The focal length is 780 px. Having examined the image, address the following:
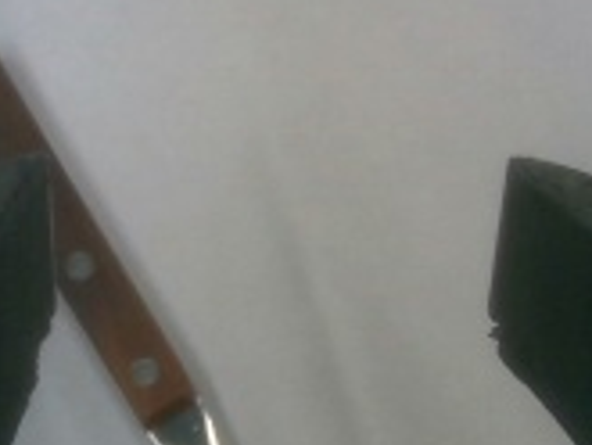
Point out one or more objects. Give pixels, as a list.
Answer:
- fork (62,245)

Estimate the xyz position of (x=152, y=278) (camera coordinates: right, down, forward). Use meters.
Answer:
(-0.033, 0.013, 0.177)

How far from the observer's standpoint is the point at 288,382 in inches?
6.86

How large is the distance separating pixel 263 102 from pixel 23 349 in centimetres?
11.2

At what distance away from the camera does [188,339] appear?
17.5cm

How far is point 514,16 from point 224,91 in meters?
0.073

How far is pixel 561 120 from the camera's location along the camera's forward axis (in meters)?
0.189

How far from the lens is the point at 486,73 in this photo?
0.190 meters

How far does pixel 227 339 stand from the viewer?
6.91 inches

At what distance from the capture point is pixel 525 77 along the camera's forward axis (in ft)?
0.625

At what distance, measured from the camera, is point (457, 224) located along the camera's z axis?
18.3cm

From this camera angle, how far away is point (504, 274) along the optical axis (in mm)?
102

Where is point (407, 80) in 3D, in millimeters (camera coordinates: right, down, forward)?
(26, -34, 189)

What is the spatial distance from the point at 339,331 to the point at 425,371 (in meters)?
0.020

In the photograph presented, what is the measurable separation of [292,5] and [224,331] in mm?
81
